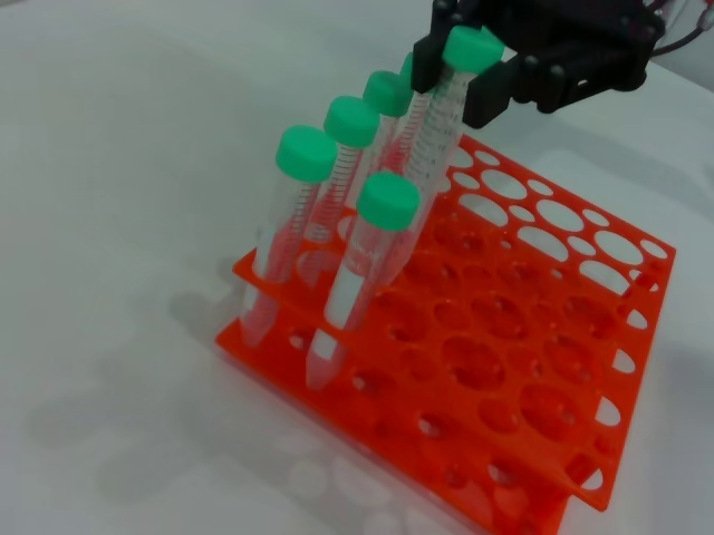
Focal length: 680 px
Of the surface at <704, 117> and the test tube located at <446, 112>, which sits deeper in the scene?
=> The surface at <704, 117>.
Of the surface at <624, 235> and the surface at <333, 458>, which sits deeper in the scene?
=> The surface at <624, 235>.
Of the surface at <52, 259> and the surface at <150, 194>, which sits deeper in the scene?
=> The surface at <150, 194>.
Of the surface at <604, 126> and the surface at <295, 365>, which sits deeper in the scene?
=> The surface at <604, 126>.
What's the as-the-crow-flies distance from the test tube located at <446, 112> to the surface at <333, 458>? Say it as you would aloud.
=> Fifteen centimetres.
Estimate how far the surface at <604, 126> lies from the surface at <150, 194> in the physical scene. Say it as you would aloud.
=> Forty-four centimetres.
